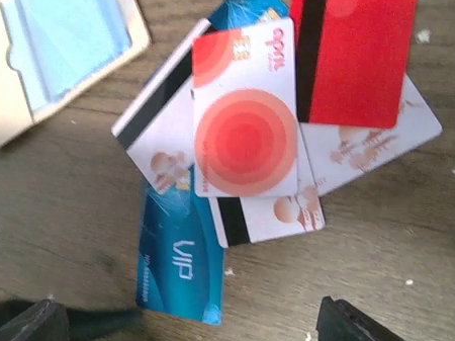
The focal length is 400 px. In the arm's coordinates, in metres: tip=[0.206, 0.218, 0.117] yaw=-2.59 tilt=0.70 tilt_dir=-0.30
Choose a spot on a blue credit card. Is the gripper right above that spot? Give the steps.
Blue credit card: at (180, 277)
Going straight down, the gripper lands at: (298, 267)
Gap right in the image ≈ -0.065 m
Gap up in the image ≈ -0.010 m
Image right, in the arm's axes = (cos(yaw), sin(yaw)) = (cos(-2.59), sin(-2.59)) = (-0.852, -0.524)
Image up, in the arm's axes = (-sin(yaw), cos(yaw)) = (0.524, -0.852)
Move = gap right × image right + gap up × image up = -0.065 × (-0.852, -0.524) + (-0.010) × (0.524, -0.852) = (0.050, 0.043) m
Goal = tip + move = (0.206, 0.218) + (0.050, 0.043) = (0.256, 0.261) m
Distance to move = √(0.050² + 0.043²) = 0.066 m
Lined up (within 0.02 m)? 0.066 ≥ 0.02, so no
